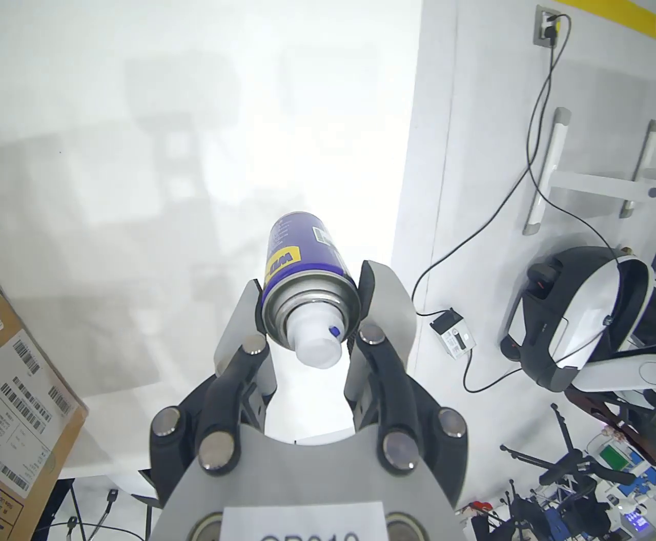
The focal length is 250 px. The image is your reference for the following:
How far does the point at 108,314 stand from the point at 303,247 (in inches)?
8.17

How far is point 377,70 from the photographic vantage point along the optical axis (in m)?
0.170

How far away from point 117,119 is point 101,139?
0.018m

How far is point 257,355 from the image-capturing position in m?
0.083

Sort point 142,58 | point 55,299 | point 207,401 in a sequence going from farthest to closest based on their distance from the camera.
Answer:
point 55,299, point 142,58, point 207,401

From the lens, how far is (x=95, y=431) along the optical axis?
26.6 centimetres

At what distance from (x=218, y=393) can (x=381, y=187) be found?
194 mm

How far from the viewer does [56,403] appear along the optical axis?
214mm

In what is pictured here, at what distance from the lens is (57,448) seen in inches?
7.88

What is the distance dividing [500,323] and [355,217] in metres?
1.415

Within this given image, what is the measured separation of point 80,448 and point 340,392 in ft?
1.050

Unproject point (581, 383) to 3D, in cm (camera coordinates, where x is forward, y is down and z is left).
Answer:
(108.0, 55.0, -125.4)

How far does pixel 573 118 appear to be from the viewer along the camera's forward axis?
85.0cm

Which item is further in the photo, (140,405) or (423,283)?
(423,283)

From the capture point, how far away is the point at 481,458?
201.3cm

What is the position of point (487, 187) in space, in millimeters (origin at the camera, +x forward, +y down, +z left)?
(872, -294, -612)

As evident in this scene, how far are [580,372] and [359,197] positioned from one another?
1577mm

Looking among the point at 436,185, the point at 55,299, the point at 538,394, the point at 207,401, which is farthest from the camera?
the point at 538,394

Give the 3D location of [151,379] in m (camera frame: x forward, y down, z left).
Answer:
(0.251, 0.115, 0.173)

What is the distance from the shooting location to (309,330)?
3.57 inches

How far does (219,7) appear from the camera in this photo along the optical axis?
5.35 inches

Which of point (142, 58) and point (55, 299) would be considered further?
point (55, 299)

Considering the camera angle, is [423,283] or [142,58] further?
[423,283]
